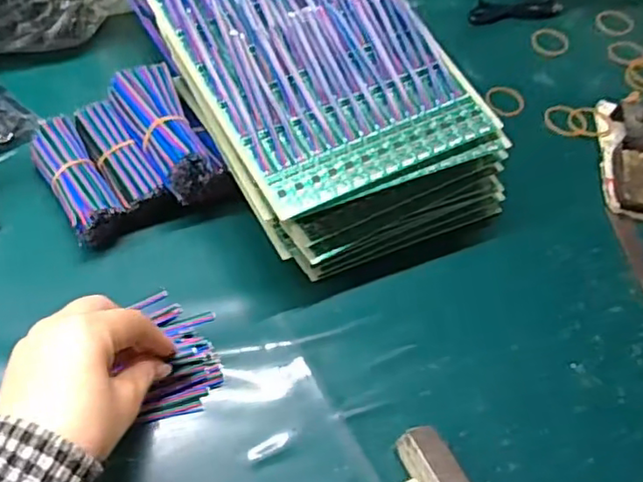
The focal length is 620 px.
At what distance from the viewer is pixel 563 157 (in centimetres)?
58.3

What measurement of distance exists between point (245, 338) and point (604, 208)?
12.12 inches

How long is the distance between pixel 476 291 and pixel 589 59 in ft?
1.342

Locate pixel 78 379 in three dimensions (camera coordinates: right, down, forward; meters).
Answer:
(-0.115, 0.065, 0.268)

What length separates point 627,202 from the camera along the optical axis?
550 mm

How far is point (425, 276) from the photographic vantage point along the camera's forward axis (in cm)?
49.1

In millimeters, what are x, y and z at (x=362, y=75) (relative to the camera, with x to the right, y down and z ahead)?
(21, -107, 449)

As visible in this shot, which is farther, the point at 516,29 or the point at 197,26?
the point at 516,29

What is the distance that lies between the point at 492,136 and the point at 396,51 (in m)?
0.087

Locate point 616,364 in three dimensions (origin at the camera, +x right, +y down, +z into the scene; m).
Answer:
(0.192, 0.088, 0.468)

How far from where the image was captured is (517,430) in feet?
1.372

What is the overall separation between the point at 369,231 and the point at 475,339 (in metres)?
0.108

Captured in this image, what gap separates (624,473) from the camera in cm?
42.2

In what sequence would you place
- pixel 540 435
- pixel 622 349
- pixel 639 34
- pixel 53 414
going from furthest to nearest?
pixel 639 34 > pixel 622 349 > pixel 540 435 > pixel 53 414

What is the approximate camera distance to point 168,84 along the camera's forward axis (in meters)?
0.466

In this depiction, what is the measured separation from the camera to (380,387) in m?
0.419

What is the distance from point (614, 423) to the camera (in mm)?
441

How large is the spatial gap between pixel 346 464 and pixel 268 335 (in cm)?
10.1

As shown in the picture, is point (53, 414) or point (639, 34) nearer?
point (53, 414)

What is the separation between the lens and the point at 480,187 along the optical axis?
0.498 metres

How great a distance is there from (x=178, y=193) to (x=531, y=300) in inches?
10.52

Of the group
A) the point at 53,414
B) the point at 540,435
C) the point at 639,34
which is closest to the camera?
the point at 53,414

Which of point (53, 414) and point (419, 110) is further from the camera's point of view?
point (419, 110)
